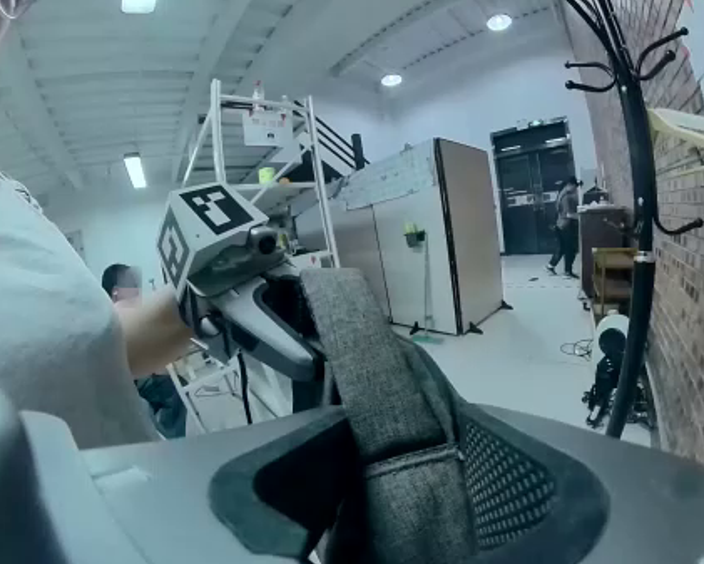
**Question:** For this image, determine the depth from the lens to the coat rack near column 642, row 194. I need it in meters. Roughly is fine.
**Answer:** 0.3

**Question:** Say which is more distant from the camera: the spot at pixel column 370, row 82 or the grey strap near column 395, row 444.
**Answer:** spot at pixel column 370, row 82

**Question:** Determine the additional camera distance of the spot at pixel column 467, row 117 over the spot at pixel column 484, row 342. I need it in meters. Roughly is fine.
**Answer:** 2.5

